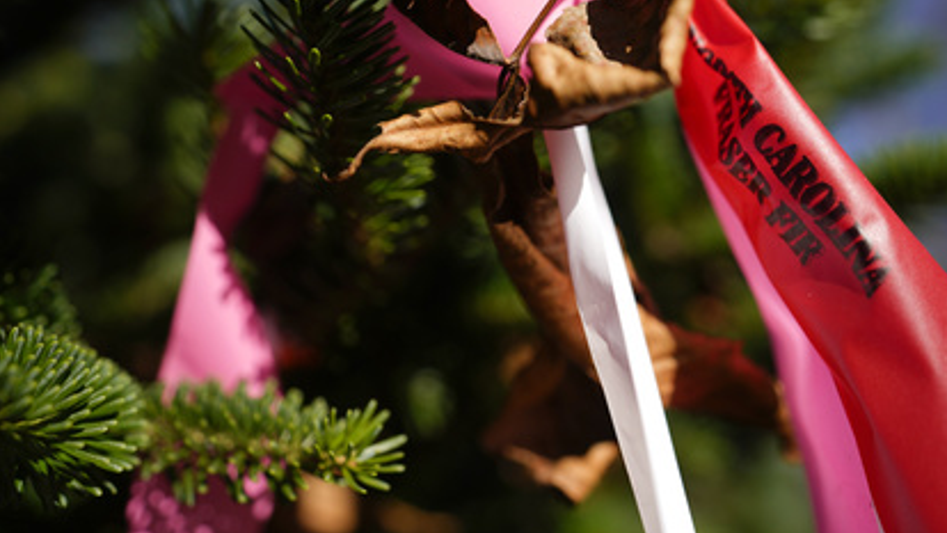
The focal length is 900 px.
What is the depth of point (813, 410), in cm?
23.5
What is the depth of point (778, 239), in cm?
21.7
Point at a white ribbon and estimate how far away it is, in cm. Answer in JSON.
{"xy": [623, 355], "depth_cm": 20.6}
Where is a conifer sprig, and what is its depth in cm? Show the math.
Pixel: (264, 442)
Opposite edges: (149, 435), (399, 449)
Apparent span = √((399 − 149)² + (449 − 435)²) = 250 px
Physical span ≈ 6.2 cm
Depth = focal length × physical span ÷ apparent span = 900 × 6.2 ÷ 250 = 22.3 cm
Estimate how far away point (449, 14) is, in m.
0.212
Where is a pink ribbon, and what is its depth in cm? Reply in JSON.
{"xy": [232, 309], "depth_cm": 26.1}
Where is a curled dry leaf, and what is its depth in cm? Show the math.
Pixel: (570, 353)
Opposite edges: (483, 170), (785, 444)
Apparent span = √((785 − 483)² + (444 − 170)²) = 408 px
Physical span ≈ 11.3 cm
Depth = focal length × physical span ÷ apparent span = 900 × 11.3 ÷ 408 = 24.9 cm
